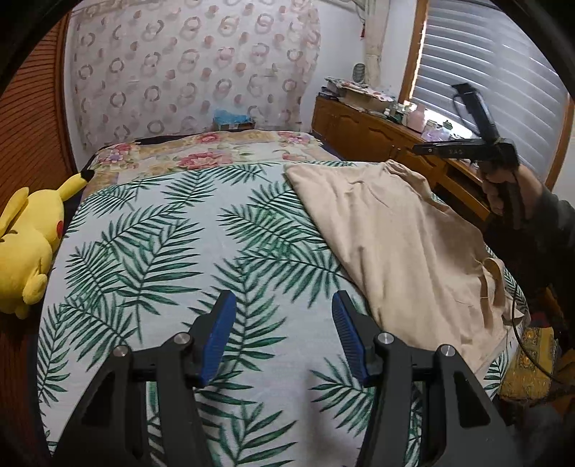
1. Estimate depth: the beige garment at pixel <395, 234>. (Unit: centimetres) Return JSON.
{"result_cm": 26.7}
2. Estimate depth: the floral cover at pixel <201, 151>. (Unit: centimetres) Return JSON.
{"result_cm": 104.3}
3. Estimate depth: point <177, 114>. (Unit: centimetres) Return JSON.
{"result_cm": 152.6}
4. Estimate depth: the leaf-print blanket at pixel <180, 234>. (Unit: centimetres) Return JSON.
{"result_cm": 22.4}
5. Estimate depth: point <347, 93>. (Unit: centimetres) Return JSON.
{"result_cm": 158.6}
